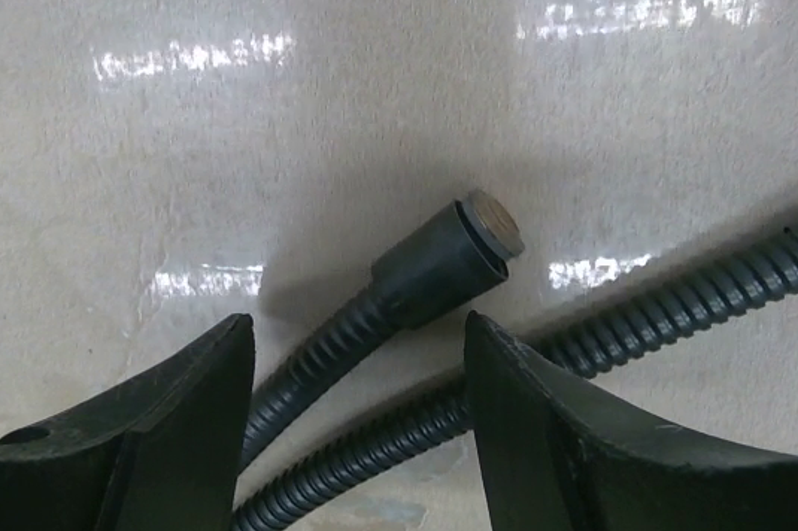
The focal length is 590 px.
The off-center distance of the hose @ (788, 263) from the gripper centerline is 9.6 cm to the right.
